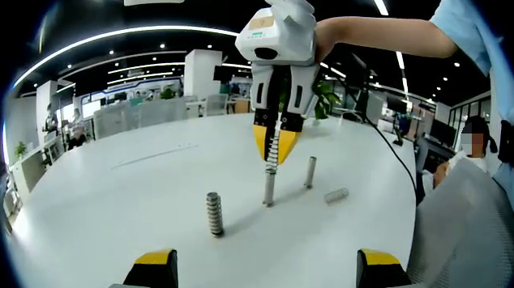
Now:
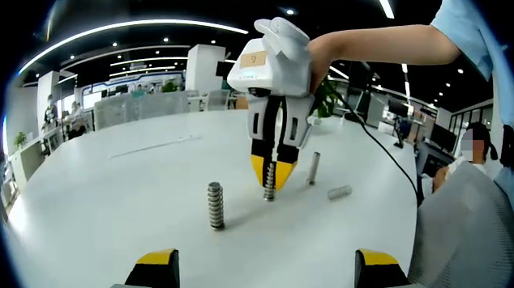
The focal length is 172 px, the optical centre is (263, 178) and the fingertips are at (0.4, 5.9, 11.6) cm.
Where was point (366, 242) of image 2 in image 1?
[364, 244]
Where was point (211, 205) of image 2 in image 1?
[210, 213]
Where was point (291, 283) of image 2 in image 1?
[290, 287]
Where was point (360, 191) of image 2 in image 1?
[358, 192]
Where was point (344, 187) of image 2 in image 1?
[341, 189]
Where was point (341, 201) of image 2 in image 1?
[338, 204]
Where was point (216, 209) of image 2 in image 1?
[215, 217]
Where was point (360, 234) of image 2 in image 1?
[358, 236]
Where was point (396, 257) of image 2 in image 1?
[397, 257]
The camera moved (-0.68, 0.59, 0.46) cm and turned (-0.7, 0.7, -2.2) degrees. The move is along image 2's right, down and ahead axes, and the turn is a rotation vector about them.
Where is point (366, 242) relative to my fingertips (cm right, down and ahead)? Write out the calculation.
In image 1: (364, 244)
Lens distortion: too large to triangulate
Depth by eye ≈ 18.0 cm
Right of the camera ≈ 13.3 cm
Down from the camera ≈ 8.2 cm
From the fingertips = (right, down, depth) - fingertips = (13.3, 8.2, 18.0) - (0.4, 5.9, 11.6) = (12.9, 2.3, 6.4) cm
Between the fingers? no
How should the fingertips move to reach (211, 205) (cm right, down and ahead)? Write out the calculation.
In image 1: (210, 213)
Lens distortion: small
With the camera's turn undone = (210, 213) rotated by (0.7, -0.7, 2.2) degrees = (207, 209)
Parallax in x = 207 - 211 = -4 px, too small to triangulate
Depth by eye ≈ 16.8 cm
Right of the camera ≈ -5.3 cm
Down from the camera ≈ 2.7 cm
From the fingertips = (right, down, depth) - fingertips = (-5.3, 2.7, 16.8) - (0.4, 5.9, 11.6) = (-5.7, -3.2, 5.2) cm
Between the fingers? no
